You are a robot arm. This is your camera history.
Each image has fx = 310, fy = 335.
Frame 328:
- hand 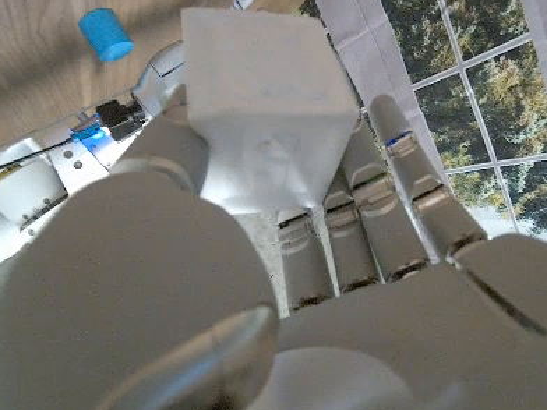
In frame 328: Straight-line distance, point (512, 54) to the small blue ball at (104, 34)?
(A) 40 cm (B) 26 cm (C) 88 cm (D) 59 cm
D
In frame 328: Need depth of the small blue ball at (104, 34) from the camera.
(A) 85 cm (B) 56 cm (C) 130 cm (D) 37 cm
D
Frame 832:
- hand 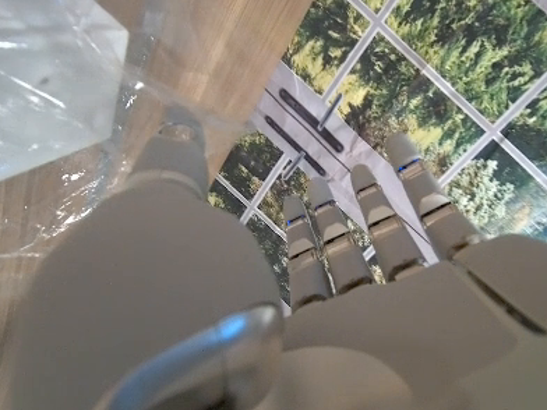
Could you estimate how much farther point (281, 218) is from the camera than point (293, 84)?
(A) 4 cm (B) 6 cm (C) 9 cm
C
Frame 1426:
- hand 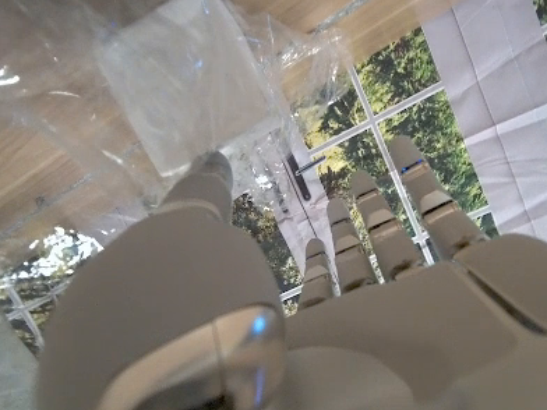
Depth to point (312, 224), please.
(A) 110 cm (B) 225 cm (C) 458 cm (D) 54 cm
D
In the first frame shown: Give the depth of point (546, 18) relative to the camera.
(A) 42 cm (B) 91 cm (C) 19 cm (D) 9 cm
A
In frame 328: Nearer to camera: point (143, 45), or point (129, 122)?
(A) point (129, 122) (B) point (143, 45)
A
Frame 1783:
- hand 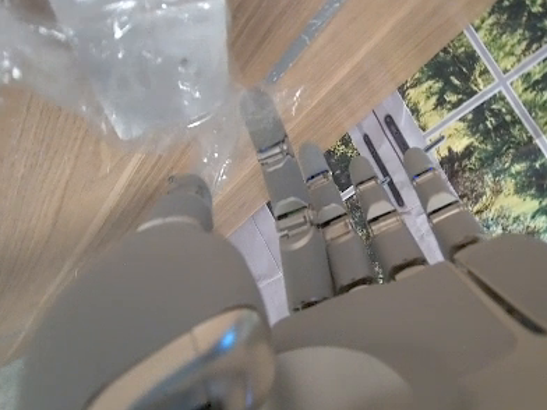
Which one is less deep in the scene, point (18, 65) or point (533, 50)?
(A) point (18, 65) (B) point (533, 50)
A
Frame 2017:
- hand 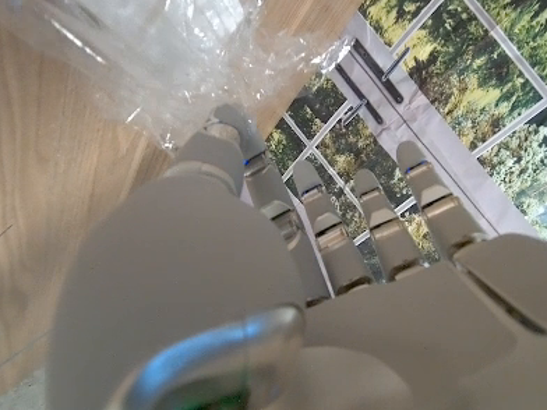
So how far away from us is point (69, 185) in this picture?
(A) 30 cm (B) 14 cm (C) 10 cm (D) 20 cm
A
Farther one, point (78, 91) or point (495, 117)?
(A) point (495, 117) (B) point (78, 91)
A
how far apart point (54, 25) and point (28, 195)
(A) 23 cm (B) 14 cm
B
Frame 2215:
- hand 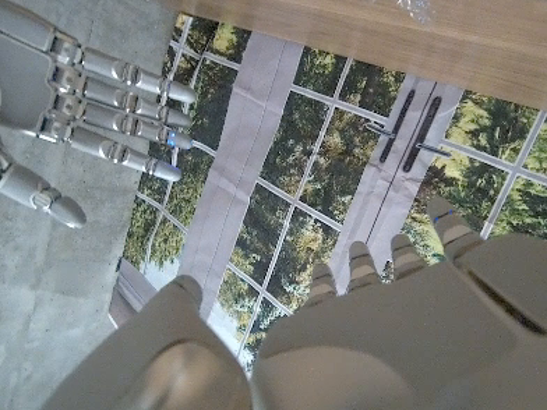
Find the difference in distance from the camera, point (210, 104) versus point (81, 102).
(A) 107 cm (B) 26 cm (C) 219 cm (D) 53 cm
D
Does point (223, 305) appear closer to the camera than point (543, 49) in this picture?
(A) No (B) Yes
A
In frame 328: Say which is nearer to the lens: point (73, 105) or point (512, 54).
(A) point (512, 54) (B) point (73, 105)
A
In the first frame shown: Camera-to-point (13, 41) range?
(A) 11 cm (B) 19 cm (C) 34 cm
C
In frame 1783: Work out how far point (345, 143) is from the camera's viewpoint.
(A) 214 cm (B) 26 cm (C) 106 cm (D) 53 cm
D
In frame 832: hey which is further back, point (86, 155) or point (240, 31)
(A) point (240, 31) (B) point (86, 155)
A
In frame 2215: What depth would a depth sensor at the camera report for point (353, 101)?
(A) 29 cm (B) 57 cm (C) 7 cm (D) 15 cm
B
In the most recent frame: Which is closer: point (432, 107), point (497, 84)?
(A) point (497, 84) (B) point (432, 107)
A
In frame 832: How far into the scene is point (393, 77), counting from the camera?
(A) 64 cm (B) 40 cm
B
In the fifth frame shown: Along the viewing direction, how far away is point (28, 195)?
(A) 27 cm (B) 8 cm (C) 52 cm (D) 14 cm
A
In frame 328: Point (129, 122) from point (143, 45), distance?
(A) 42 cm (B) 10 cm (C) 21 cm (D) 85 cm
C
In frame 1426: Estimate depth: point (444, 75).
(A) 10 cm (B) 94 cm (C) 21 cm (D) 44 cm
D
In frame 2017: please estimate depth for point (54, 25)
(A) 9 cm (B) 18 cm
B
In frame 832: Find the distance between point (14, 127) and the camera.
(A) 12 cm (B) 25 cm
A
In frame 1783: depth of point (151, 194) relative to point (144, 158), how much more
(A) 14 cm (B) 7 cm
B
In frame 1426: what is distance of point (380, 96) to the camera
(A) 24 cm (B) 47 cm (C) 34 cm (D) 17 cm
B
